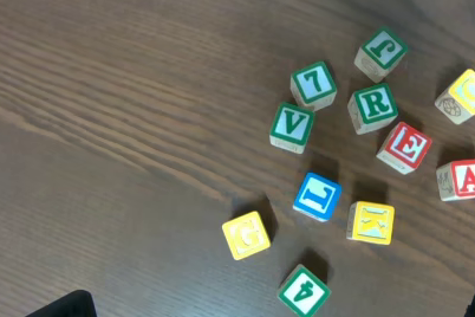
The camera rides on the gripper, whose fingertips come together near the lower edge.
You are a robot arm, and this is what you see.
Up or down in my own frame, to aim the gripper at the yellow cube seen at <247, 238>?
Down.
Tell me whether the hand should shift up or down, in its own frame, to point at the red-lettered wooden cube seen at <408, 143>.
Down.
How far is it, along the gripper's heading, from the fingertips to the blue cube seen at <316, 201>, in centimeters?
19.2 centimeters.
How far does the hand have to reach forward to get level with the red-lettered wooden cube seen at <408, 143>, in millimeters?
218 millimeters.
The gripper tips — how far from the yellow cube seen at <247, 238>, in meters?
0.204 meters.
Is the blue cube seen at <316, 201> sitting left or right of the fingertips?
Right.
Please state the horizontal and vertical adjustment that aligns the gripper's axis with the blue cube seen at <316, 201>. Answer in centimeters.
Right by 3.0 centimeters / down by 7.7 centimeters.
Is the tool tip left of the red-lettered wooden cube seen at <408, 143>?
Yes.
